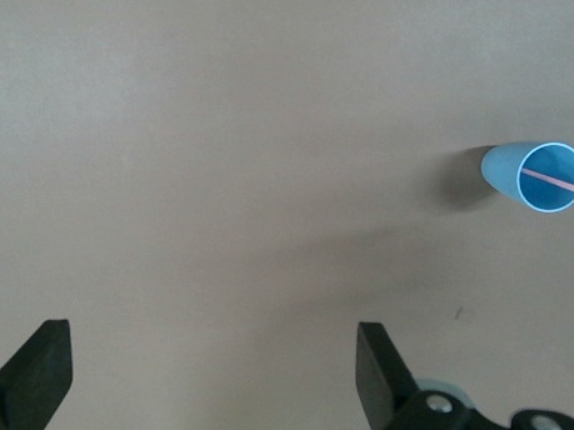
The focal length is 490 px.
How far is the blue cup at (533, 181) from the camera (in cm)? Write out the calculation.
True size ≈ 7.4 cm
Endpoints: (533, 143), (533, 209)
Apparent size = 209 − 143 = 66 px
Distance from the camera = focal length × true size ÷ apparent size = 490 × 7.4 ÷ 66 = 54.9 cm
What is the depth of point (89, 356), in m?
0.647
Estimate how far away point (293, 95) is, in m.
0.611
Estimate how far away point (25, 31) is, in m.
0.590
